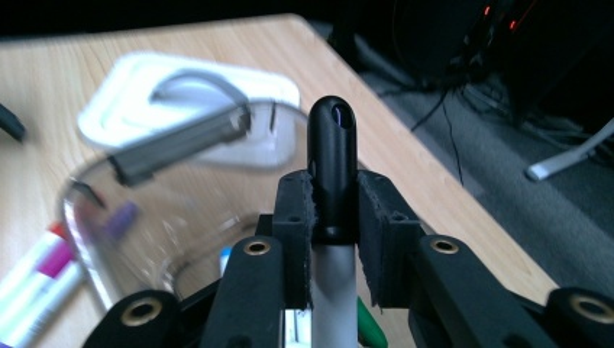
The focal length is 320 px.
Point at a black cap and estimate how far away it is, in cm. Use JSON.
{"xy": [332, 158], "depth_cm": 10.8}
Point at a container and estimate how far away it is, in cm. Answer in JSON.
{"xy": [145, 218], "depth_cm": 23.1}
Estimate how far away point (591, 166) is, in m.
1.605
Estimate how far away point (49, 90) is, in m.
0.371
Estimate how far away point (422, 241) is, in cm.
7.1
